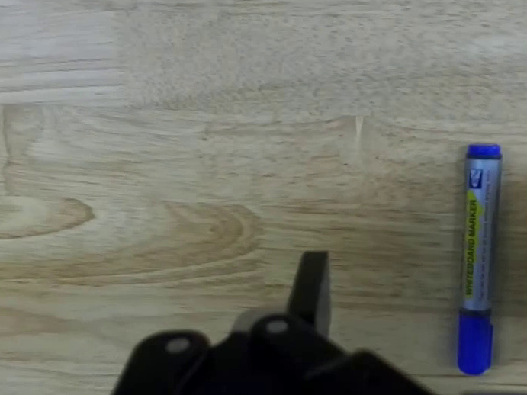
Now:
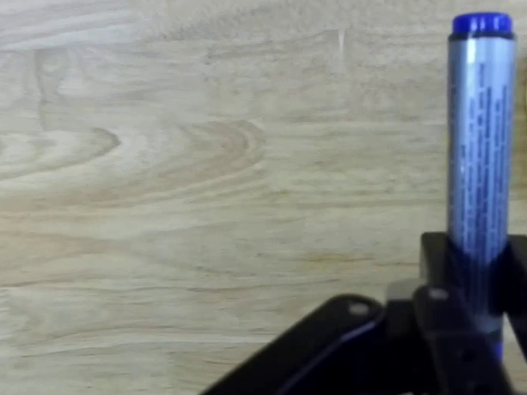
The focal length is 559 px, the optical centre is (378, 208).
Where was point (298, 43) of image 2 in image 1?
[309, 126]
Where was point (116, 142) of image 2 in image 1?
[90, 215]
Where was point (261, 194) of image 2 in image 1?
[252, 286]
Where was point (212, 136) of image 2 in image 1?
[201, 219]
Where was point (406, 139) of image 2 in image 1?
[420, 243]
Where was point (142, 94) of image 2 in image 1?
[125, 165]
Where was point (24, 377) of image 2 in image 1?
out of view
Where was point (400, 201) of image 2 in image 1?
[406, 309]
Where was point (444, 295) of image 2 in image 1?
on the gripper
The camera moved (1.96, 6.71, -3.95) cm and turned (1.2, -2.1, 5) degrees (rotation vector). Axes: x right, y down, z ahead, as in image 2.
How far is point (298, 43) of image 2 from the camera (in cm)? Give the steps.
Same point in image 1: (309, 126)
Lens distortion: small
Corrected for the turn = (309, 126) rotated by (-1.2, 2.1, -5) degrees = (324, 144)
Disparity in y = 144 - 43 = 101 px
Pixels from centre = 144 - 208 = -64 px
Depth = (focal length * move down - pixels from centre * move ahead) / disparity = (559 * 6.71 - (-64) * (-3.95)) / 101 = (3750.89 - 252.8) / 101 = 3498.09 / 101 = 34.6 cm
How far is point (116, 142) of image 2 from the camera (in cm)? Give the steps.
Same point in image 1: (90, 215)
Lens distortion: small
Corrected for the turn = (90, 215) rotated by (-1.2, 2.1, -5) degrees = (117, 250)
Disparity in y = 250 - 142 = 108 px
Pixels from centre = 250 - 208 = 42 px
Depth = (focal length * move down - pixels from centre * move ahead) / disparity = (559 * 6.71 - 42 * (-3.95)) / 108 = (3750.89 - (-165.9)) / 108 = 3916.79 / 108 = 36.3 cm
